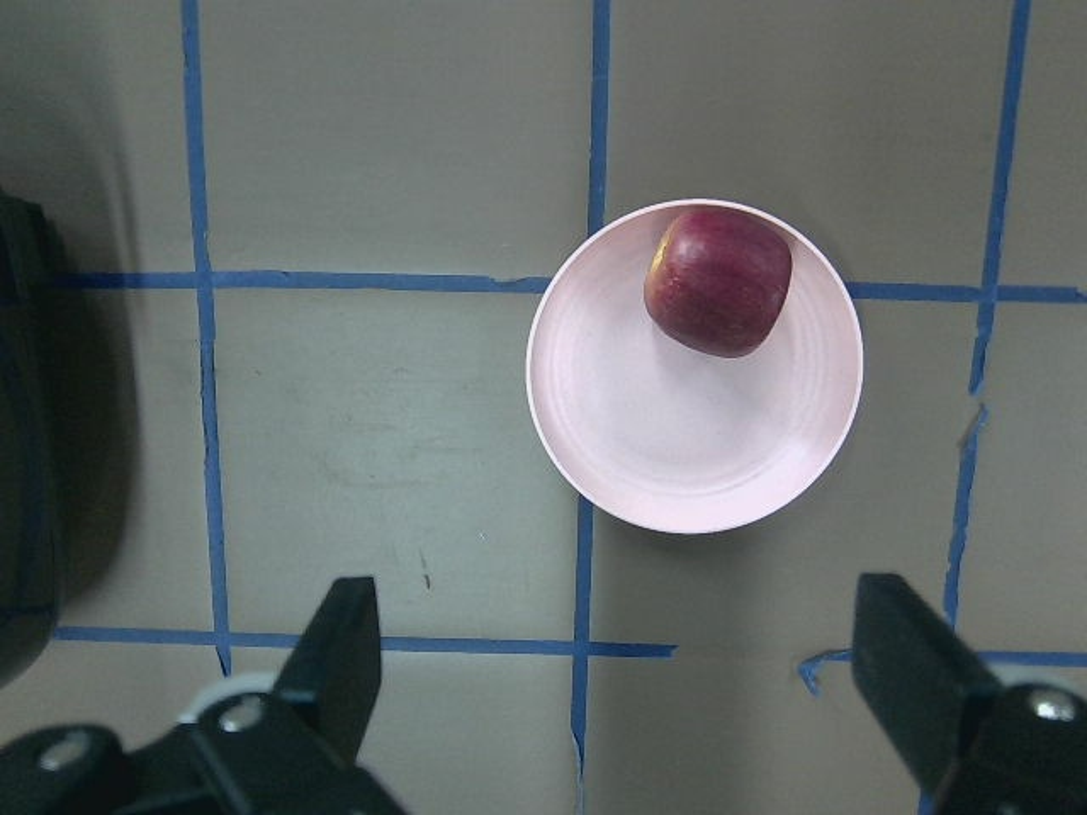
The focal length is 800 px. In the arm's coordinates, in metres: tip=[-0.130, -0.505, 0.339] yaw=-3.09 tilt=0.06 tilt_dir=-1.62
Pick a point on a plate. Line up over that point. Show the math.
Plate: at (681, 440)
Where the gripper would land: (585, 388)
Gap right in the picture ≈ 0.059 m
Gap up in the picture ≈ -0.034 m
Picture right, in the arm's axes = (cos(yaw), sin(yaw)) = (cos(-3.09), sin(-3.09)) = (-0.999, -0.052)
Picture up, in the arm's axes = (-sin(yaw), cos(yaw)) = (0.052, -0.999)
Move = gap right * picture right + gap up * picture up = 0.059 * (-0.999, -0.052) + (-0.034) * (0.052, -0.999) = (-0.061, 0.031) m
Goal = tip + move = (-0.130, -0.505) + (-0.061, 0.031) = (-0.191, -0.474) m
Length of the move = sqrt((-0.061)^2 + 0.031^2) = 0.068 m
Lined up before the move (within 0.02 m)? 0.068 >= 0.02, so no
